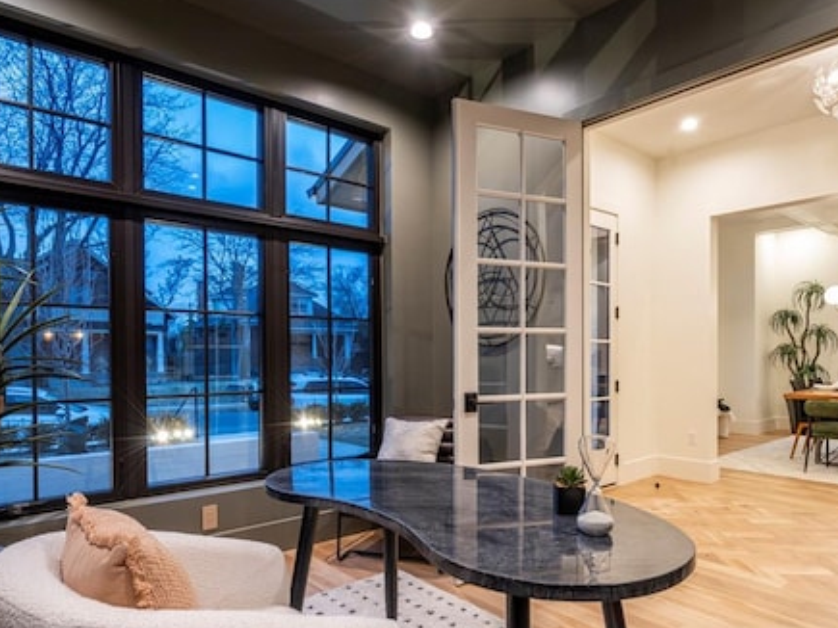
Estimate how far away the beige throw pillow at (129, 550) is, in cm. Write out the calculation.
Endpoints: (64, 536), (198, 599)
Actual span ~ 27.2 cm
Apparent span = sqrt((198 - 64)**2 + (599 - 536)**2) = 148 px
Focal length ~ 550 px
Distance from the camera = focal length * actual span / apparent span = 550 * 27.2 / 148 = 101.1 cm
